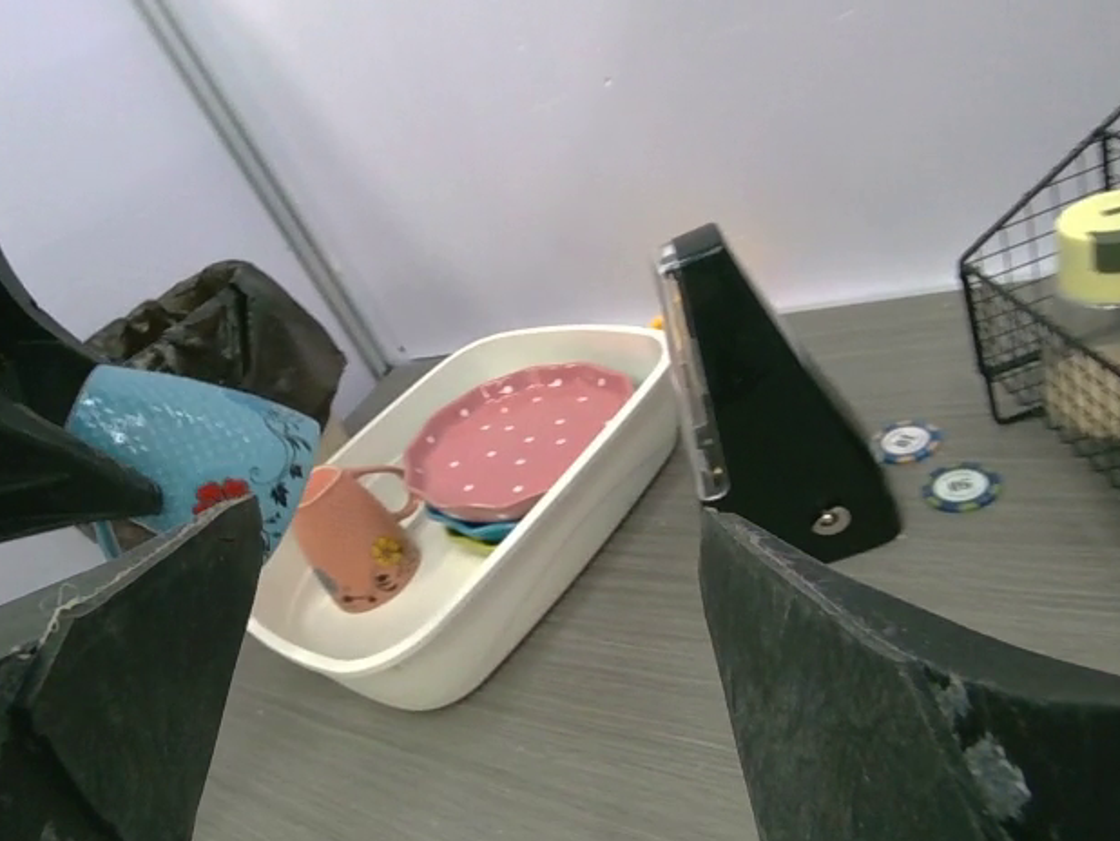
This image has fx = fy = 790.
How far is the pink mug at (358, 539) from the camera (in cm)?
62.7
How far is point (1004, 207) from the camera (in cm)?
57.9
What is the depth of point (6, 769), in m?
0.074
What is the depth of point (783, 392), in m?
0.410
